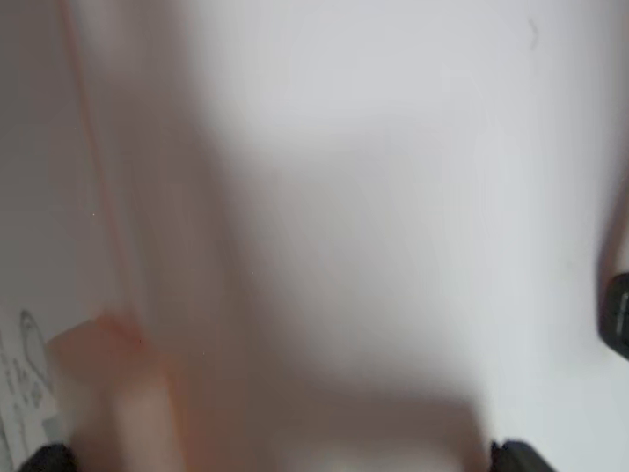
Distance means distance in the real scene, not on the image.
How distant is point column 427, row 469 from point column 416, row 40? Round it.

6 cm

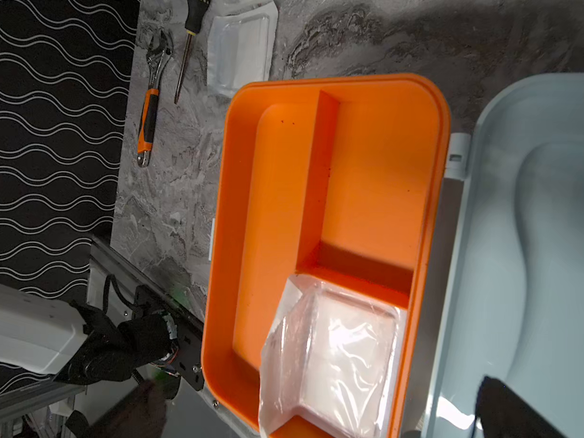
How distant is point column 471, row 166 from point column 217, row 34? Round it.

39 cm

